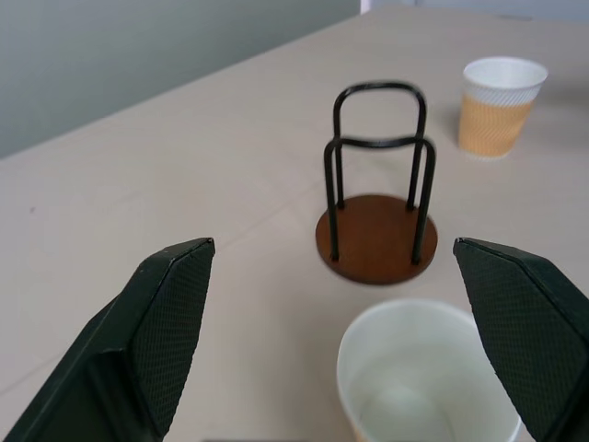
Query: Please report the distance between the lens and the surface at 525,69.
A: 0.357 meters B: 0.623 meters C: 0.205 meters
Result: A
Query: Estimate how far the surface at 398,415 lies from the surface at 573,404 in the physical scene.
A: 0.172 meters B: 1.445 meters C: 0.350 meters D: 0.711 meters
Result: A
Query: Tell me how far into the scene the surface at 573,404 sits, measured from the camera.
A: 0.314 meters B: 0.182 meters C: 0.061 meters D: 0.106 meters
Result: C
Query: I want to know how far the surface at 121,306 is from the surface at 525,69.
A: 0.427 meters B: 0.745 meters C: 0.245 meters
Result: A
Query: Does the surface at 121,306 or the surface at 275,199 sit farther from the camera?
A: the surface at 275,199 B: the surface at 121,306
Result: A
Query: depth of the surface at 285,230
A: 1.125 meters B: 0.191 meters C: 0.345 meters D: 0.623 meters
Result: C
